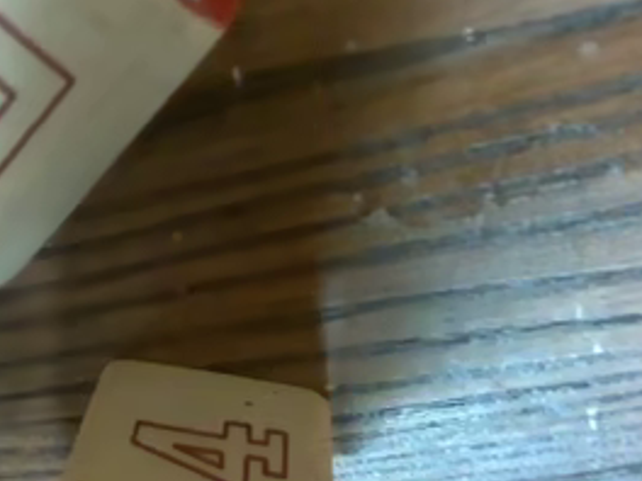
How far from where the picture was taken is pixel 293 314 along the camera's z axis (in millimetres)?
100

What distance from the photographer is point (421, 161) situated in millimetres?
92

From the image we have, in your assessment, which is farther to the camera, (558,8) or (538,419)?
(538,419)

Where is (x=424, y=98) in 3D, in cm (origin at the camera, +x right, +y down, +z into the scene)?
(1.1, -1.5, 9.0)

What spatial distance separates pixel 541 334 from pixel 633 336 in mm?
10

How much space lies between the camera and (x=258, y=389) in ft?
0.336

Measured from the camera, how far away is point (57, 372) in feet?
0.337

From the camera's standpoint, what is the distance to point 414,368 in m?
0.103

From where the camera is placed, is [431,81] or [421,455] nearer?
[431,81]

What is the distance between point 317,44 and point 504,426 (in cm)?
5.4

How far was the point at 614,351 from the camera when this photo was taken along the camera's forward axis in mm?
103

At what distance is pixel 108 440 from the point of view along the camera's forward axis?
0.087 meters

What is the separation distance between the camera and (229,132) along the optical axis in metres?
0.090

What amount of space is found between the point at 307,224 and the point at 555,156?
0.091ft

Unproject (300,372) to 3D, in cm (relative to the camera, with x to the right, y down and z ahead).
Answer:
(-0.3, 1.7, 10.3)

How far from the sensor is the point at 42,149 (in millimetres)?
59

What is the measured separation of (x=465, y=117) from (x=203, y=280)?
36 millimetres

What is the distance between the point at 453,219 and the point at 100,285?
1.70 inches

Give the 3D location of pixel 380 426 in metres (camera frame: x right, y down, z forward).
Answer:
(0.007, 0.024, 0.107)
